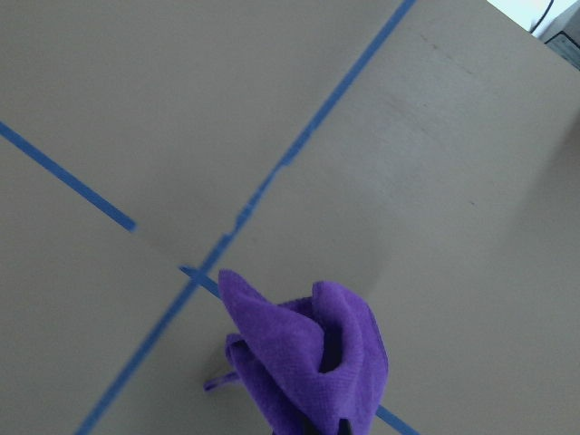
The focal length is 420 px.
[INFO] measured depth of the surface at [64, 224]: 0.374 metres
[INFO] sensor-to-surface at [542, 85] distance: 0.431 metres
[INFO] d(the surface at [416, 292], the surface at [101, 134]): 0.328 metres
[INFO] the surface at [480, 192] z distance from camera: 0.413 metres
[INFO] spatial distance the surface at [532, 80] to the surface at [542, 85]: 0.012 metres
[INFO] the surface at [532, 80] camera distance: 0.431 metres
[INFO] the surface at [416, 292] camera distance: 0.397 metres
